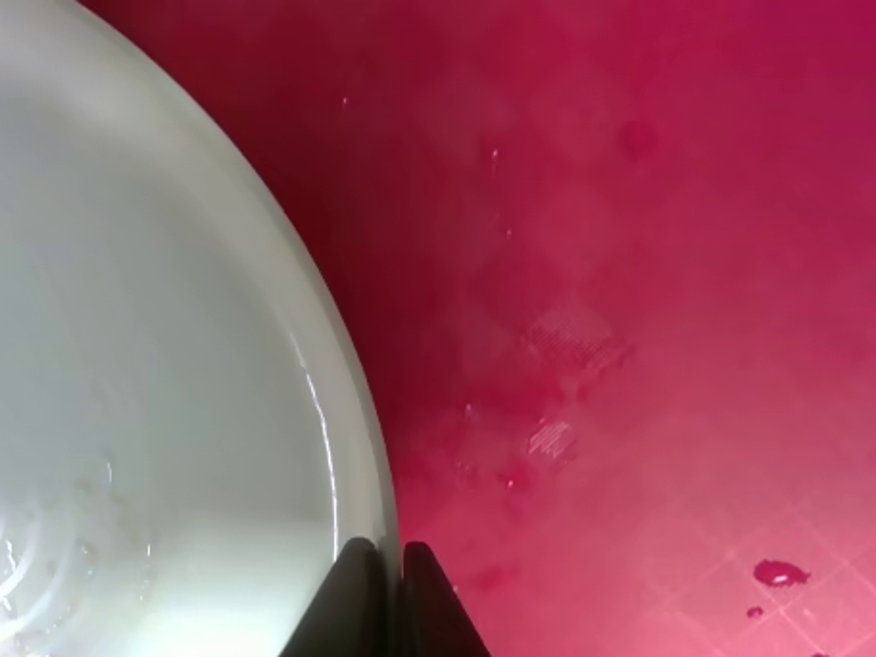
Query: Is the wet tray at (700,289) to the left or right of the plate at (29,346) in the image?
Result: Right
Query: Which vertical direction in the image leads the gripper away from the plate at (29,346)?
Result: Down
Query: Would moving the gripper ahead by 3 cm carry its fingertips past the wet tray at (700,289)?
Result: Yes
